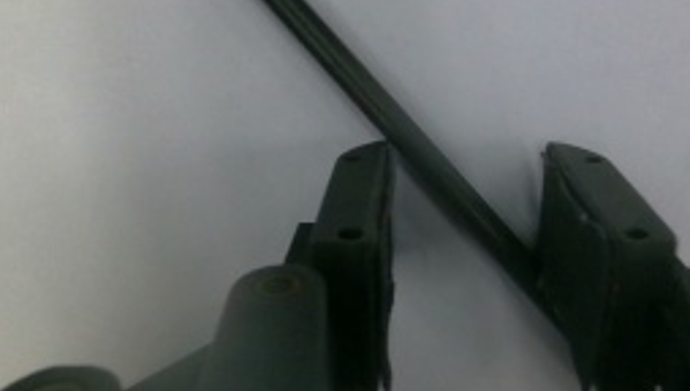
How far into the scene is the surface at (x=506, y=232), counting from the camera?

Roughly 108 millimetres.

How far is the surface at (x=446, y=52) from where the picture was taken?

Roughly 105 millimetres.

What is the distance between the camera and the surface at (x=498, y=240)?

Roughly 107 millimetres.

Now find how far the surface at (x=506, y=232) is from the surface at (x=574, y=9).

Roughly 43 millimetres.

